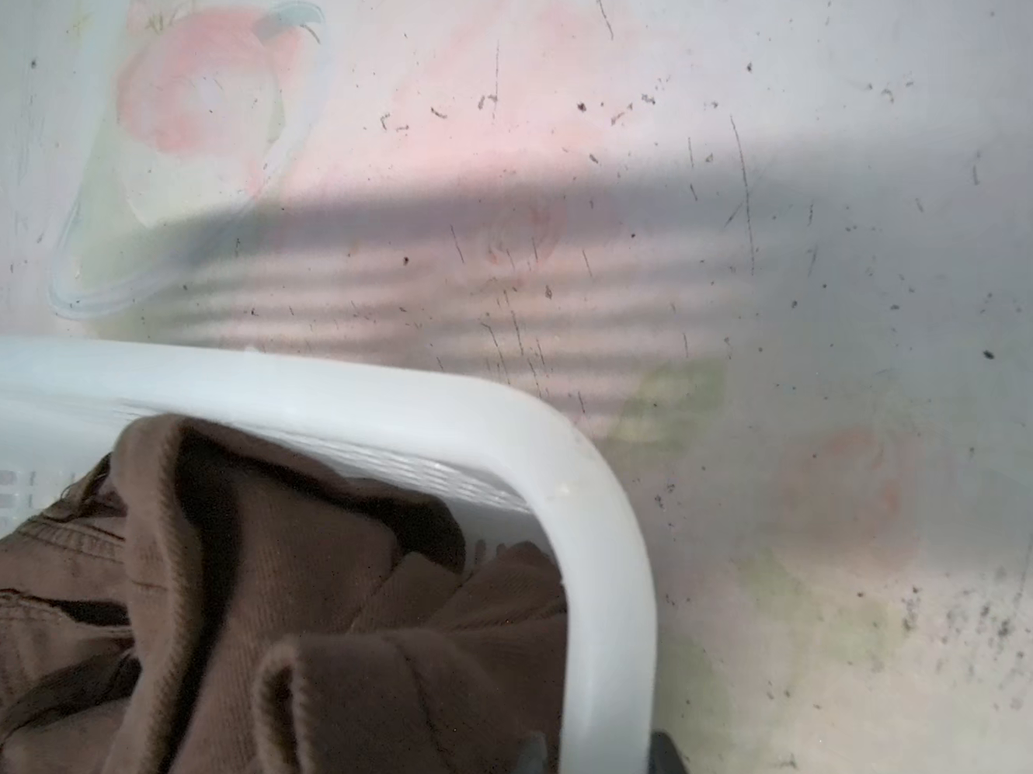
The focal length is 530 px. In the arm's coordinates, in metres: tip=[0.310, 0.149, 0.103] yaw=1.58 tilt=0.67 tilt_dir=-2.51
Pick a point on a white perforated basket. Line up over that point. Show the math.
White perforated basket: pixel (442, 432)
Going straight down, the gripper lands at: (700, 635)
Error right in the image: about -0.026 m
Error up in the image: about 0.056 m
Image right, in the arm's axes = (cos(yaw), sin(yaw)) = (cos(1.58), sin(1.58)) = (-0.009, 1.000)
Image up, in the arm's axes = (-sin(yaw), cos(yaw)) = (-1.000, -0.009)
Move = error right * image right + error up * image up = -0.026 * (-0.009, 1.000) + 0.056 * (-1.000, -0.009) = (-0.056, -0.027) m
Goal = tip + move = (0.310, 0.149) + (-0.056, -0.027) = (0.254, 0.122) m
Distance to move = sqrt((-0.056)^2 + (-0.027)^2) = 0.062 m
Already lined up (within 0.02 m)? 0.062 >= 0.02, so no
